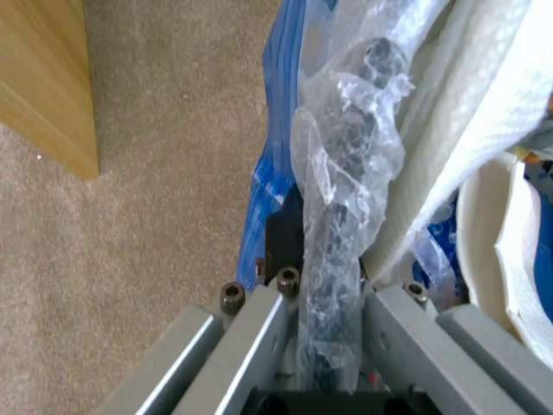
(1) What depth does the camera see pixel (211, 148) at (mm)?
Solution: 461 mm
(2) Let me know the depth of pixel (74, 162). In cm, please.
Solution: 40.0 cm
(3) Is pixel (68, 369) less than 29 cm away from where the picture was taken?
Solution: nope
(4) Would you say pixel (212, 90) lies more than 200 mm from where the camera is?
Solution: yep
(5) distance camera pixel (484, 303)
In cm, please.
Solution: 14.2 cm
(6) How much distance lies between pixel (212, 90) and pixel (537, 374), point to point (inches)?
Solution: 19.0 in
